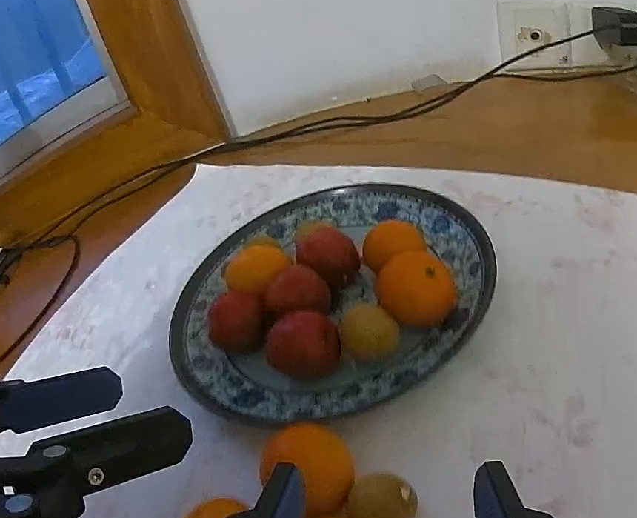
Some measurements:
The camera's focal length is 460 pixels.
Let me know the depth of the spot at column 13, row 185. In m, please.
Roughly 0.554 m from the viewpoint.
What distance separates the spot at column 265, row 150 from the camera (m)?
0.486 m, roughly.
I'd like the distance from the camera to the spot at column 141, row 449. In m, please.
Estimated at 0.122 m.
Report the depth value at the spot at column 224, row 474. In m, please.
About 0.185 m from the camera.
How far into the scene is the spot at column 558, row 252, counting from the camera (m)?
0.229 m, roughly.
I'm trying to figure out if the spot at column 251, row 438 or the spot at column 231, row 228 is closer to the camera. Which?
That would be the spot at column 251, row 438.
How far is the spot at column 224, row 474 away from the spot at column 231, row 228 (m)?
Roughly 0.204 m.
